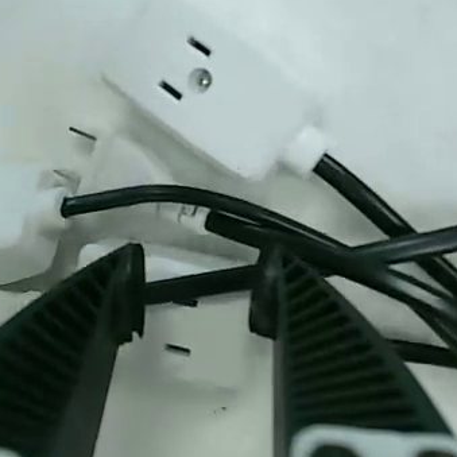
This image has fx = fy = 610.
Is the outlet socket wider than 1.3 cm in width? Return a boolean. True
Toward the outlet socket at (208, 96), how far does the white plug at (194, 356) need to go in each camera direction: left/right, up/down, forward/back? Right 0.3 cm; up 6.0 cm; back 0.6 cm.
